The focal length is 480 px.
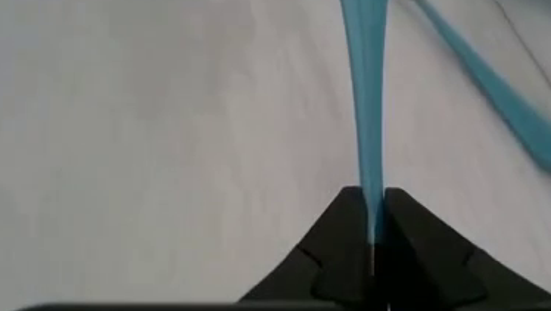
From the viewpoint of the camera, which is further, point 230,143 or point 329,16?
point 329,16

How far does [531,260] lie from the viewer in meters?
0.167

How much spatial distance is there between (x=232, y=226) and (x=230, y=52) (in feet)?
0.298

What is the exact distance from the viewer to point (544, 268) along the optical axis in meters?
0.165

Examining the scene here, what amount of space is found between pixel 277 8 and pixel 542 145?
0.478ft

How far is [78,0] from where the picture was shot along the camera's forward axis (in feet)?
0.834

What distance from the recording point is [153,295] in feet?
0.553

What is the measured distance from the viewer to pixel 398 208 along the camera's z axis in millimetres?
91

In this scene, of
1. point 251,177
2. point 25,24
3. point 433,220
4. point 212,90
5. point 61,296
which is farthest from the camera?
point 25,24

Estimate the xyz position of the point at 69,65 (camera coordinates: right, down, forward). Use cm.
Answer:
(-9.5, -4.2, 22.9)

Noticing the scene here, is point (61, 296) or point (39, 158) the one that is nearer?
point (61, 296)

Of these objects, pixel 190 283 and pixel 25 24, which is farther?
pixel 25 24

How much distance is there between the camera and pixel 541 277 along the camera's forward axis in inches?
6.43

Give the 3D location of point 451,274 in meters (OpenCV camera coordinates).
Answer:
(0.024, 0.017, 0.065)

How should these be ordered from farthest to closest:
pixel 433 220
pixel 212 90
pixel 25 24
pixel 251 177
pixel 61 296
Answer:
pixel 25 24, pixel 212 90, pixel 251 177, pixel 61 296, pixel 433 220

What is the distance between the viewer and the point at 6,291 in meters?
0.172

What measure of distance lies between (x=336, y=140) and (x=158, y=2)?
0.125 meters

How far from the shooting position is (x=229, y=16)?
245mm

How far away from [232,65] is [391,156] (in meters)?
0.087

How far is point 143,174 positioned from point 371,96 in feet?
0.370

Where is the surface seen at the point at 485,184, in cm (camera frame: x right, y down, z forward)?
(8.5, 1.2, 18.5)

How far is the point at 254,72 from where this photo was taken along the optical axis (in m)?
0.223

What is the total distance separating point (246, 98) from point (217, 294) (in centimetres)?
8.7
